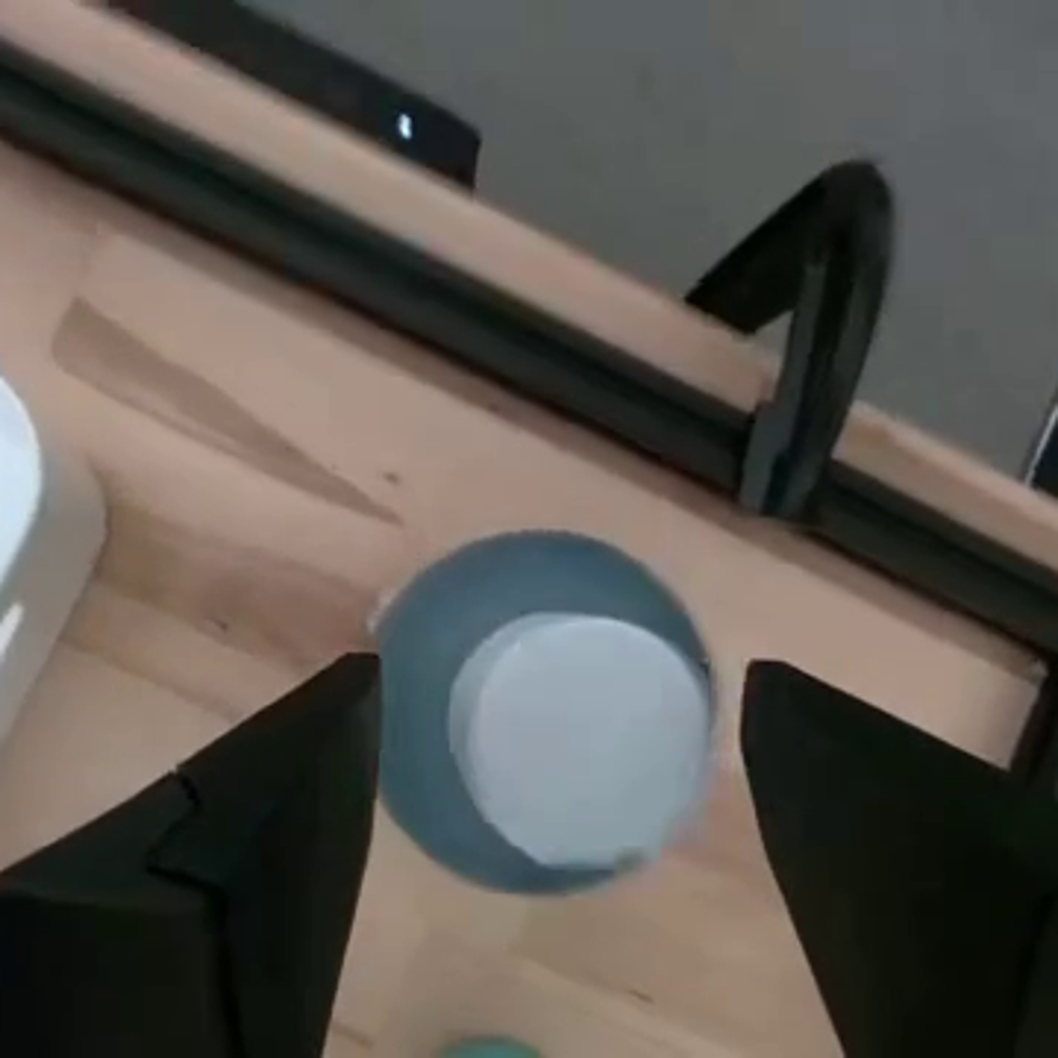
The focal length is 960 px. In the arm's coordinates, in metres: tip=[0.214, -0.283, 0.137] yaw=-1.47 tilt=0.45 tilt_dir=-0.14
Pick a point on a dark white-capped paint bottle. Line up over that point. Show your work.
Dark white-capped paint bottle: at (545, 733)
Spot straight below the gripper: (557, 694)
Gap right in the picture ≈ -0.001 m
Gap up in the picture ≈ -0.004 m
Picture right, in the arm's axes = (cos(yaw), sin(yaw)) = (cos(-1.47), sin(-1.47)) = (0.101, -0.995)
Picture up, in the arm's axes = (-sin(yaw), cos(yaw)) = (0.995, 0.101)
Move = gap right × picture right + gap up × picture up = -0.001 × (0.101, -0.995) + (-0.004) × (0.995, 0.101) = (-0.004, 0.001) m
Goal = tip + move = (0.214, -0.283) + (-0.004, 0.001) = (0.210, -0.282) m
Distance to move = √((-0.004)² + 0.001²) = 0.004 m
Lined up already (within 0.02 m)? 0.004 < 0.02, so yes
